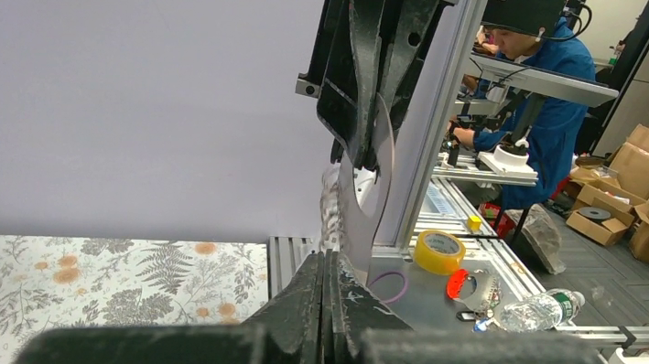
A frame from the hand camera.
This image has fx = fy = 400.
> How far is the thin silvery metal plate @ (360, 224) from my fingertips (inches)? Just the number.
1.7
